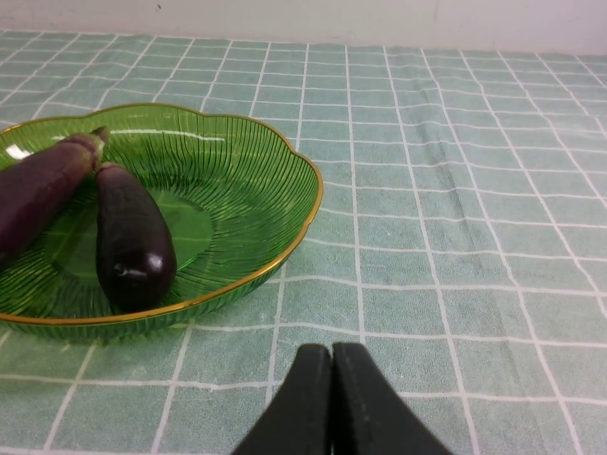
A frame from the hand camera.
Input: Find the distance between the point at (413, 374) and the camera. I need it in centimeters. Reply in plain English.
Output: The distance from the camera to the point at (413, 374) comes out to 28.8 cm.
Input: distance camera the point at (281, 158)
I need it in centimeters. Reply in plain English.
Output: The estimated depth of the point at (281, 158) from the camera is 41.0 cm.
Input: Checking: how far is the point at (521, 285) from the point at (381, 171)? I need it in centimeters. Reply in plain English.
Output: The segment joining the point at (521, 285) and the point at (381, 171) has a length of 15.7 cm.
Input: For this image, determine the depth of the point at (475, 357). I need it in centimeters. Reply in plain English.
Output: From the lens, the point at (475, 357) is about 29.9 cm away.
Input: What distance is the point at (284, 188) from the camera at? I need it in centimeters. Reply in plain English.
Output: The z-distance from the camera to the point at (284, 188) is 40.1 cm.
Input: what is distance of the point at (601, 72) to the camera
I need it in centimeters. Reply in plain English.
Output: From the viewpoint of this photo, the point at (601, 72) is 66.2 cm away.
